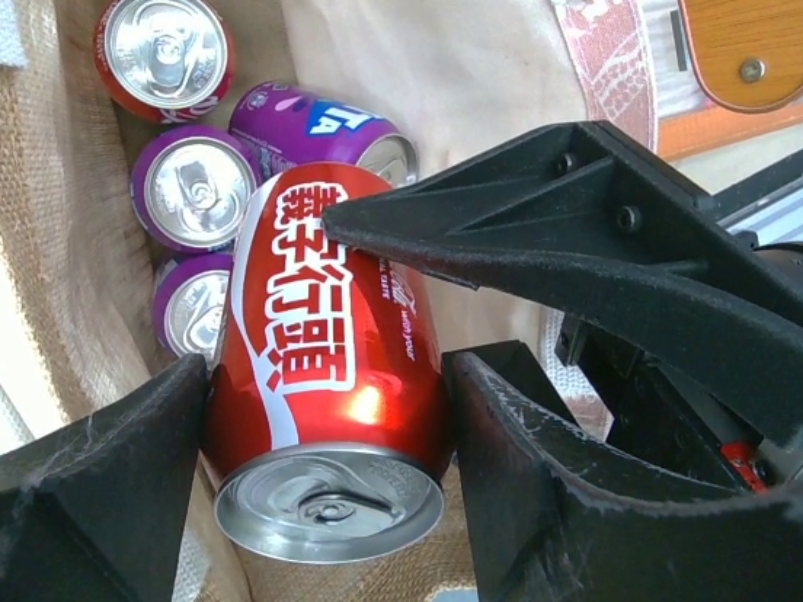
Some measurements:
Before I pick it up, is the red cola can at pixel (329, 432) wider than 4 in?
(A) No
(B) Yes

A

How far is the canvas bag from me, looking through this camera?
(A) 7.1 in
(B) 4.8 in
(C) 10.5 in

C

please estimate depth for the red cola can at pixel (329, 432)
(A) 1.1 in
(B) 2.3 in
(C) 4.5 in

C

